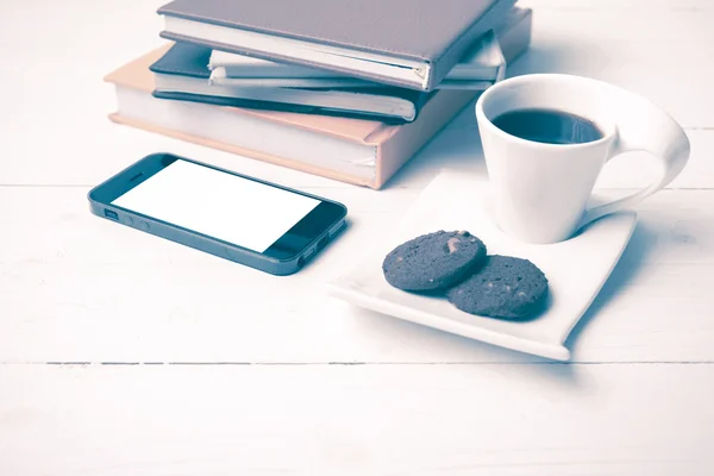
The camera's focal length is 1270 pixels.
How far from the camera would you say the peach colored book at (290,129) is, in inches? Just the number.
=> 28.2
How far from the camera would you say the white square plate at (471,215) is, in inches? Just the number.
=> 25.8
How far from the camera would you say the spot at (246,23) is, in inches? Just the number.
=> 27.3
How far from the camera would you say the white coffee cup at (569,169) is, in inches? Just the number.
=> 23.6
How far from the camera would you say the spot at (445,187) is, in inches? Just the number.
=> 26.6
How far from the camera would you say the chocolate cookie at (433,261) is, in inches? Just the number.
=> 23.3
